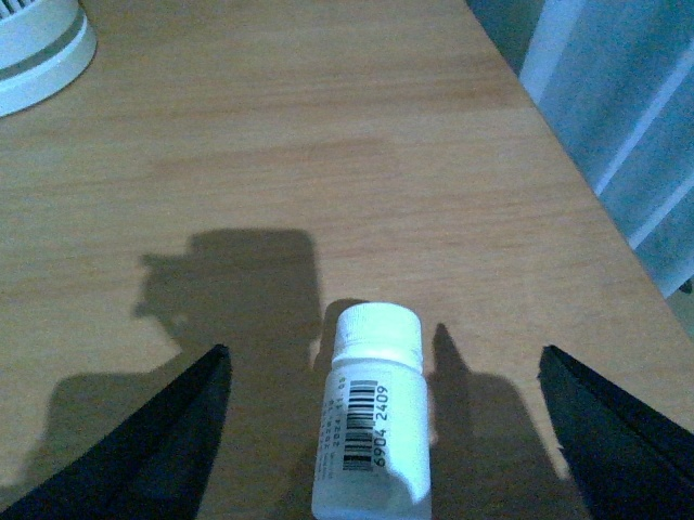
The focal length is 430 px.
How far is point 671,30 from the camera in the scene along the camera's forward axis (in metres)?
0.349

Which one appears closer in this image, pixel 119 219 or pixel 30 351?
pixel 30 351

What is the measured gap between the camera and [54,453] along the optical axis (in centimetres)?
12.4

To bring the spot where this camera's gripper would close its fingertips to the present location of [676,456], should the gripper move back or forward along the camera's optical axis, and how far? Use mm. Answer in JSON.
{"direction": "back", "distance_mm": 34}

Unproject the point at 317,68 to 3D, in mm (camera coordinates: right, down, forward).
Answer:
(-17, -109, 239)

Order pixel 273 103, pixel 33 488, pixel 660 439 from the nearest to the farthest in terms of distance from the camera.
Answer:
1. pixel 660 439
2. pixel 33 488
3. pixel 273 103

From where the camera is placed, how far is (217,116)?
0.213 m

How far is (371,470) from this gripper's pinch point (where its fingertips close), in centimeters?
2.5

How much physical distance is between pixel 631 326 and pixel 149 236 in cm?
18.4

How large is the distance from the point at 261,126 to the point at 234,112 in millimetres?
18

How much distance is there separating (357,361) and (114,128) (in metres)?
0.172

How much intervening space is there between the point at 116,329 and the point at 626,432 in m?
0.146

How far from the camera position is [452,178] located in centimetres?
19.4

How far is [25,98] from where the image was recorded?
21.1 cm

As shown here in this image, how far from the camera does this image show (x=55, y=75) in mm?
218

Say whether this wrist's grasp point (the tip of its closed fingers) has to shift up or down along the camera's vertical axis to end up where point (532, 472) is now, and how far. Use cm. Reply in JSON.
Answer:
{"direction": "down", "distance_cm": 3.8}

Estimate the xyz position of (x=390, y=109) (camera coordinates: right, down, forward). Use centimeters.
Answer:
(2.2, -8.0, 22.1)

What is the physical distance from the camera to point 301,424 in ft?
0.429

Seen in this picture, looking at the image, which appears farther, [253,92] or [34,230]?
[253,92]

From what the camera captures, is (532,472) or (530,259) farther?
(530,259)

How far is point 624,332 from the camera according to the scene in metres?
0.153

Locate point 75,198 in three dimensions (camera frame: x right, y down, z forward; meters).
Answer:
(-0.114, -0.028, 0.180)

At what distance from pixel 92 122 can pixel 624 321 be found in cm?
24.7

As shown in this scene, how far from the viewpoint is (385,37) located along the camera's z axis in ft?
0.857

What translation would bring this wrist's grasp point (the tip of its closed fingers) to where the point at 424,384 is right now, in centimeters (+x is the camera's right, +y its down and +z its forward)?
(1.3, 1.0, 1.7)

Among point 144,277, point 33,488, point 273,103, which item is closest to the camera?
point 33,488

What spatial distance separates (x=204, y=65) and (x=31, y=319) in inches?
6.32
